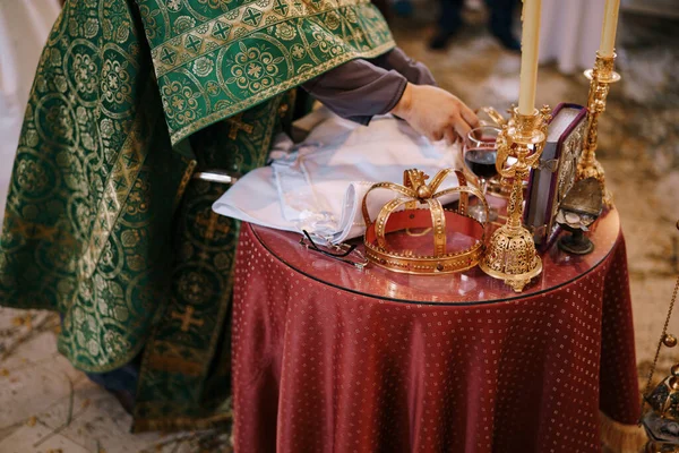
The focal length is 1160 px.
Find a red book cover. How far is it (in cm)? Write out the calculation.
Location: (555, 171)
Edge pixels: (535, 244), (574, 104)
Size in pixels = sqrt((574 - 535)**2 + (244 - 104)**2) = 145 px
Real size ~ 24.1 cm
Distance = focal length * real size / size in pixels = 1160 * 24.1 / 145 = 192.8 cm
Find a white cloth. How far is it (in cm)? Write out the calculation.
Location: (333, 178)
Edge pixels: (217, 212), (455, 146)
Size in pixels = sqrt((455 - 217)**2 + (212 - 146)**2) = 247 px
Real size ~ 45.0 cm
Distance = focal length * real size / size in pixels = 1160 * 45.0 / 247 = 211.3 cm
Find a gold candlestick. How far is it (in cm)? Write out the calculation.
Location: (512, 234)
Edge pixels: (509, 284), (525, 117)
Size in pixels = sqrt((525 - 509)**2 + (284 - 117)**2) = 168 px
Real size ~ 26.8 cm
Distance = focal length * real size / size in pixels = 1160 * 26.8 / 168 = 185.0 cm
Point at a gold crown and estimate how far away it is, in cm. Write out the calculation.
Location: (424, 221)
Edge pixels: (367, 227), (487, 218)
Size in pixels = sqrt((487 - 367)**2 + (227 - 218)**2) = 120 px
Real size ~ 19.9 cm
Distance = focal length * real size / size in pixels = 1160 * 19.9 / 120 = 192.4 cm
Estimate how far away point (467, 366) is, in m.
1.89
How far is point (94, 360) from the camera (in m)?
2.38
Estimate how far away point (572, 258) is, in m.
1.94
